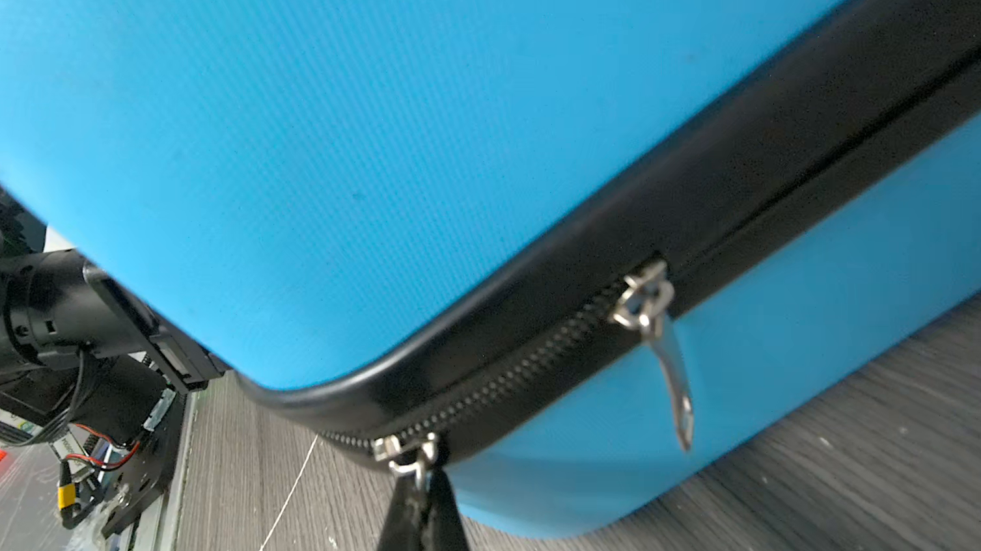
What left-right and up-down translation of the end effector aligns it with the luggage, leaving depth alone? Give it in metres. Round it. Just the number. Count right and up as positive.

+0.02, +0.07

